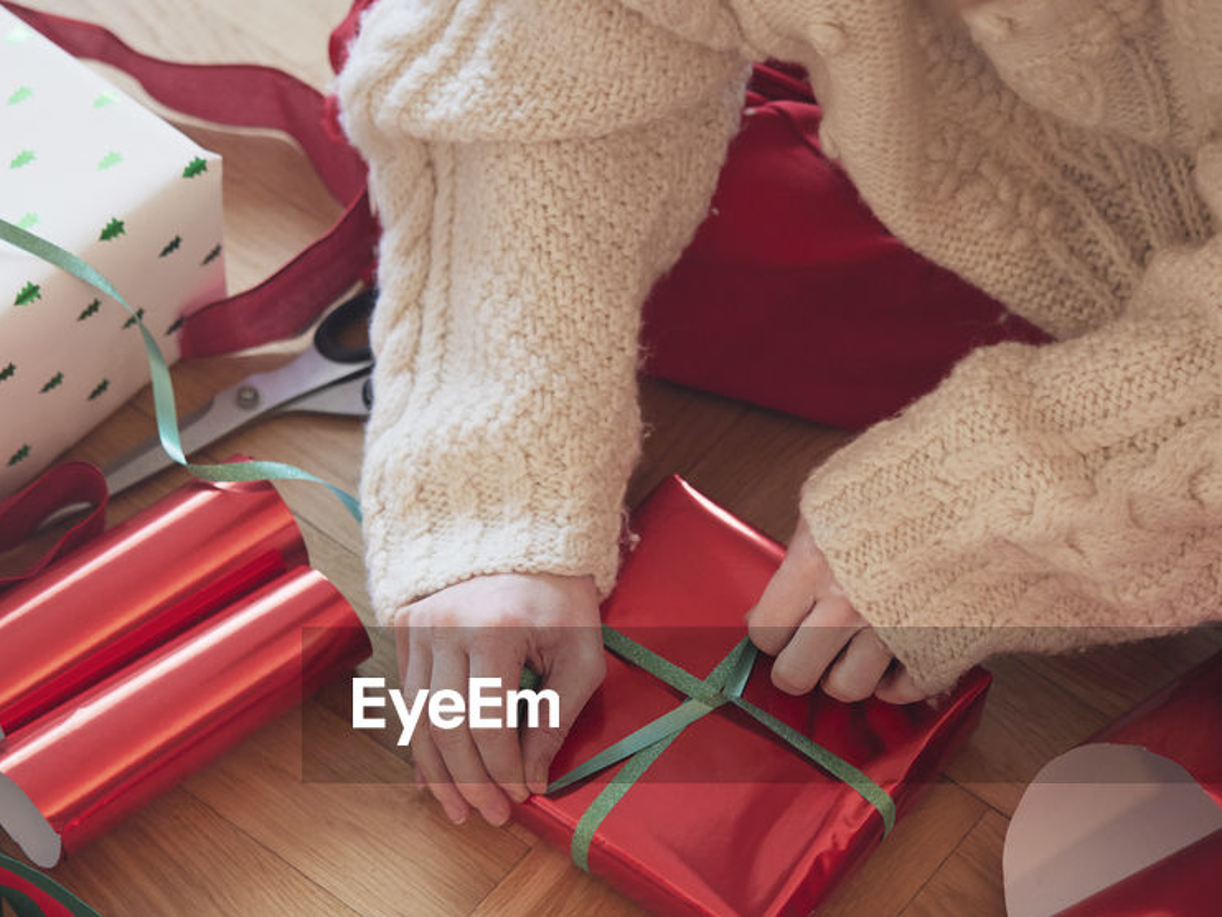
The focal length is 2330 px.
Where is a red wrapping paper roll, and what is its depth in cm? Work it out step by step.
Location: (170, 713)
Edges: (0, 818), (347, 602)
Apparent span = sqrt((347 - 0)^2 + (818 - 602)^2) = 409 px
Physical span: about 17.0 cm
Distance from the camera = focal length * physical span / apparent span = 2330 * 17.0 / 409 = 96.8 cm
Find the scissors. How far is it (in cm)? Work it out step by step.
Location: (276, 391)
Edges: (106, 484), (368, 340)
Apparent span = sqrt((368 - 106)^2 + (484 - 340)^2) = 299 px
Physical span: about 14.1 cm
Distance from the camera = focal length * physical span / apparent span = 2330 * 14.1 / 299 = 109.9 cm
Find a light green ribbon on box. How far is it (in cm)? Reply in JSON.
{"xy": [106, 291], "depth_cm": 100.4}
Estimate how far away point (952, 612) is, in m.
0.922
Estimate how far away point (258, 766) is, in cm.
101.5
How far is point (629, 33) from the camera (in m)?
0.893
